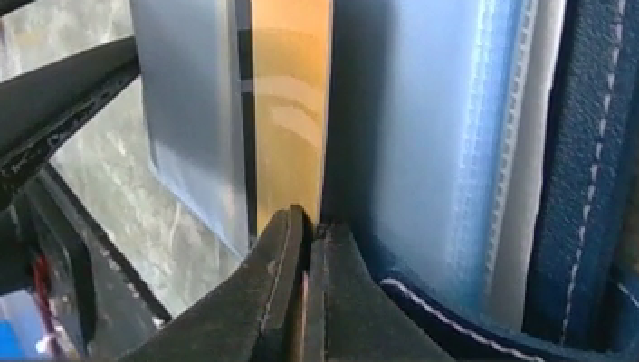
Along the camera's viewing axis, the spot at column 478, row 172 is 109 mm out.
The distance separating the spot at column 478, row 172 and the spot at column 591, row 161 is roughly 18 mm.
Along the camera's viewing axis, the spot at column 9, row 71 is 456 mm out.
